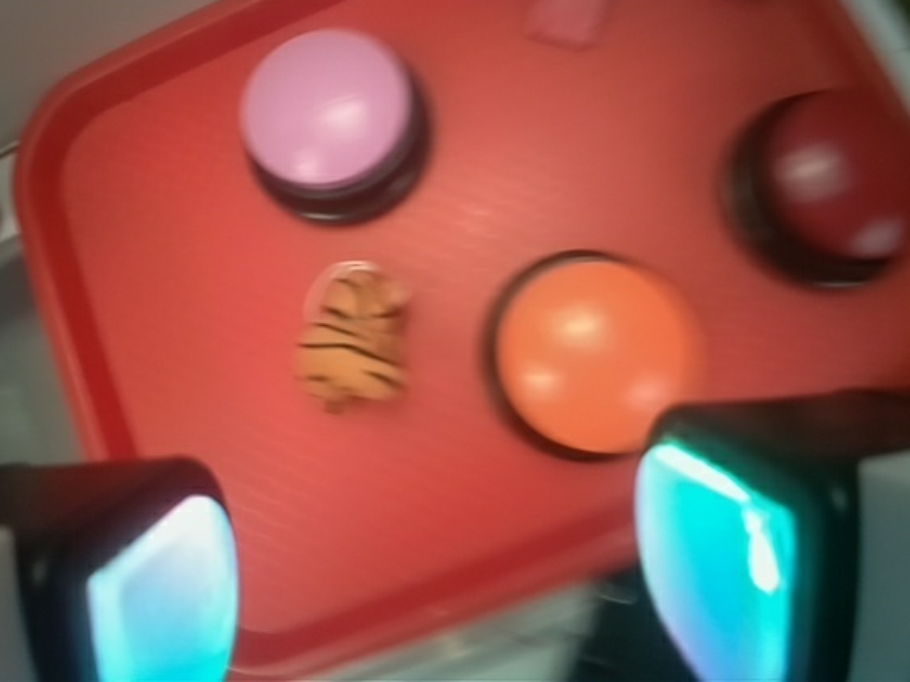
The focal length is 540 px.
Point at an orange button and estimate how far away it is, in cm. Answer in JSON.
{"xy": [599, 338], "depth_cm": 21.1}
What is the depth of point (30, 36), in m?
0.240
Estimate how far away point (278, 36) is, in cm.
26.9
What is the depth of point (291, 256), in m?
0.256
